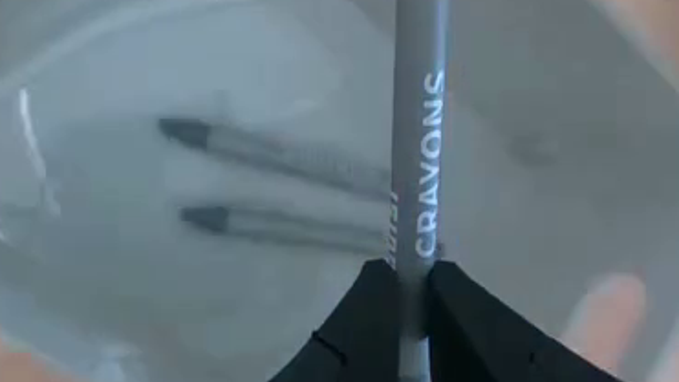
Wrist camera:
[request] Which is nearest the camera out of the spot at column 160, row 143 and the spot at column 491, row 329?
[reply] The spot at column 491, row 329 is in front.
[request] camera to the spot at column 568, row 293 distance pls
[reply] I'd estimate 23.6 cm.
[request] I want to know how far the spot at column 646, row 273 is from the camera.
[reply] It's about 25.4 cm away.
[request] How far does the camera sit from the grey crayon at column 421, row 94?
[reply] That's 9.2 cm.
[request] The spot at column 72, row 53: less than 10 cm from camera?
[reply] nope
[request] does the spot at column 337, row 337 exceed 10 cm in distance from the camera
[reply] nope
